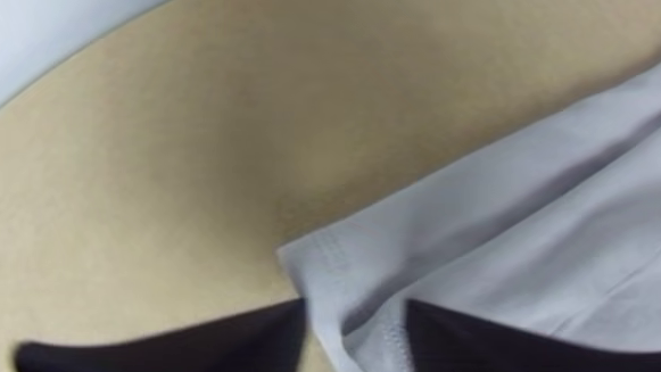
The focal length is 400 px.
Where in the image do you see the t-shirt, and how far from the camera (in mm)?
(562, 262), 132 mm

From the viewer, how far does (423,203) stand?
0.471 feet

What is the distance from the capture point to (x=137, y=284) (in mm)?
131

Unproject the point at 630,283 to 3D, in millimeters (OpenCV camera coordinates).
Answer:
(133, 42, 133)

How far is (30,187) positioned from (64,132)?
29 millimetres

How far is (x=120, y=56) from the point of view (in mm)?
157

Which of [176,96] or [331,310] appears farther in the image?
[176,96]

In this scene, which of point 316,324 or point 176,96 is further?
point 176,96

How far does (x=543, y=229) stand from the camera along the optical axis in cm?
13.7

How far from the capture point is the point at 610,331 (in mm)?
127

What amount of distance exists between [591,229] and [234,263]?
0.144 metres

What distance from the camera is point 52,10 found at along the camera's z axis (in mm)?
140

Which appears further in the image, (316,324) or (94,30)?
(94,30)

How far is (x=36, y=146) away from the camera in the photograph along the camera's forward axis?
14.3 centimetres

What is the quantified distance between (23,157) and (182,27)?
0.317 feet

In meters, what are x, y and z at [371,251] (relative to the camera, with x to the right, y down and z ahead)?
(0.014, 0.023, 0.138)

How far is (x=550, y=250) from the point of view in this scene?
0.134 metres

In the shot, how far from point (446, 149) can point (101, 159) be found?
0.463 feet
